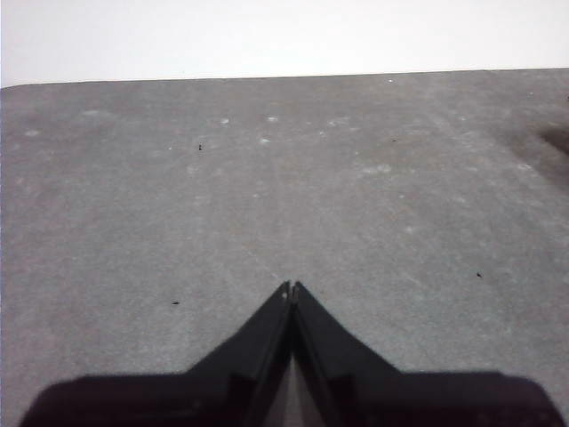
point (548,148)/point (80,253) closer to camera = Point (80,253)
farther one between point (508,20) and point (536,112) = Point (508,20)
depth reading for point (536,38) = 73.4 cm
